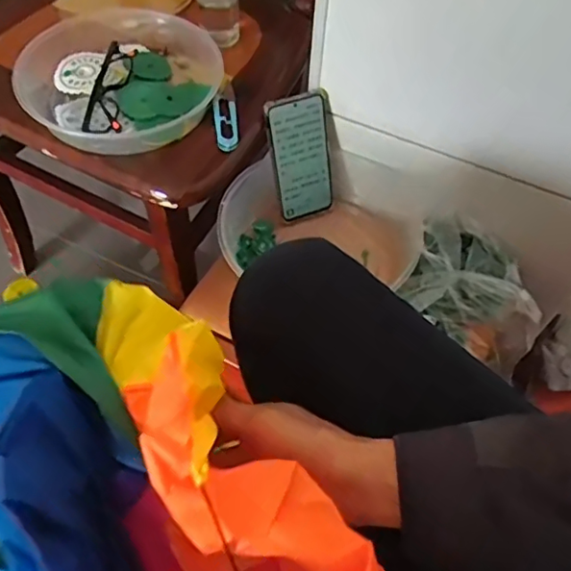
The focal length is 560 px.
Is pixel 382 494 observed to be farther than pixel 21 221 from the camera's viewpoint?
No

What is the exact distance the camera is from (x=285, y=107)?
665 millimetres

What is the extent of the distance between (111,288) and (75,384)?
8.6 cm

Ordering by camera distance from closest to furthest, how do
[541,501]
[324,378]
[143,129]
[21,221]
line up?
[541,501] → [324,378] → [143,129] → [21,221]

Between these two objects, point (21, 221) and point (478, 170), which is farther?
point (21, 221)

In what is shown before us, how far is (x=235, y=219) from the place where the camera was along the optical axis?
0.725 meters

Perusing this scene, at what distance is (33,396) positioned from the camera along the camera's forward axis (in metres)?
0.394

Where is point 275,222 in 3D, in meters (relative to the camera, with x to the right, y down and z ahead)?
(-0.013, -0.083, 0.742)

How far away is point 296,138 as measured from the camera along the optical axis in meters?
0.691

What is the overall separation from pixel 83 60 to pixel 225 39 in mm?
175

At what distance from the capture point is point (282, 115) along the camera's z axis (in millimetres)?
672

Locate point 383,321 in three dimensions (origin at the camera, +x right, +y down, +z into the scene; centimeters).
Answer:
(8.3, 3.0, 47.8)

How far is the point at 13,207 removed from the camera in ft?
2.961

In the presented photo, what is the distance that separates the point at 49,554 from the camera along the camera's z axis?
338mm

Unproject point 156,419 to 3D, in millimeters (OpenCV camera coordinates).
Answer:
(-79, 82, 345)

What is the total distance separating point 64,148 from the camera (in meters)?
0.626

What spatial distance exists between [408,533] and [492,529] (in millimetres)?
55

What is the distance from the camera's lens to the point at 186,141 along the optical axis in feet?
2.110

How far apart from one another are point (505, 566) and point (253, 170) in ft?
1.643

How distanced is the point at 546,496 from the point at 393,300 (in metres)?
0.189

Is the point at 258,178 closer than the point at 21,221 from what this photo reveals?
Yes

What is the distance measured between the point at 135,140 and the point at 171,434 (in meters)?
0.409

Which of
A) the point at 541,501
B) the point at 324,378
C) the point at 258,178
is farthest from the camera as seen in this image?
the point at 258,178
